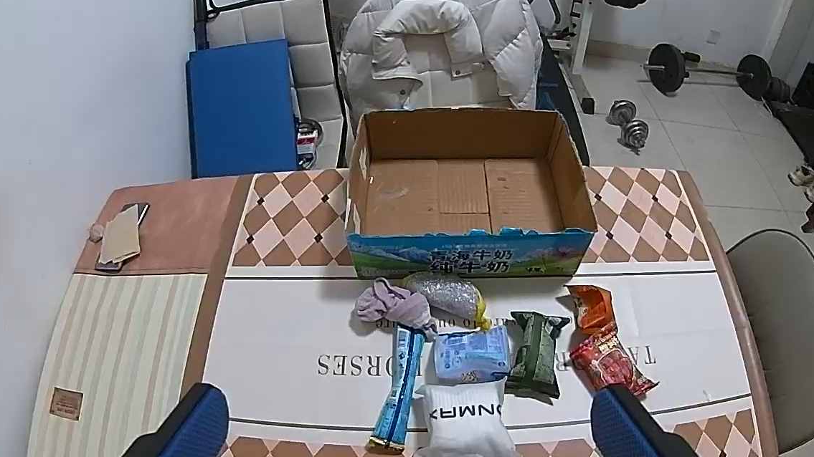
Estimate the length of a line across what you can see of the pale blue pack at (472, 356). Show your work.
True size ≈ 10.1 cm
Opposite edges: (432, 362), (511, 351)
Apparent size = √((511 − 432)² + (362 − 351)²) = 80 px
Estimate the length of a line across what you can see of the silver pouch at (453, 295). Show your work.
True size ≈ 11.2 cm
Opposite edges: (415, 274), (486, 314)
Apparent size = √((486 − 415)² + (314 − 274)²) = 81 px
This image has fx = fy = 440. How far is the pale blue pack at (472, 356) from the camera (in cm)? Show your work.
Distance from the camera = focal length × true size / apparent size = 440 × 10.1 / 80 = 55.5 cm
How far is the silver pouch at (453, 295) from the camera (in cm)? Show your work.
Distance from the camera = focal length × true size / apparent size = 440 × 11.2 / 81 = 60.8 cm
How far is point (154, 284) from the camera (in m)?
0.661
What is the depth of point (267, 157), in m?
1.147
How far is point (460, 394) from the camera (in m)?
0.503
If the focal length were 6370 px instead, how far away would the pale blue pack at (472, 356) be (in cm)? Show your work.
Distance from the camera = focal length × true size / apparent size = 6370 × 10.1 / 80 = 804.2 cm
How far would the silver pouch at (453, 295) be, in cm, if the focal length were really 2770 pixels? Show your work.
Distance from the camera = focal length × true size / apparent size = 2770 × 11.2 / 81 = 383.0 cm
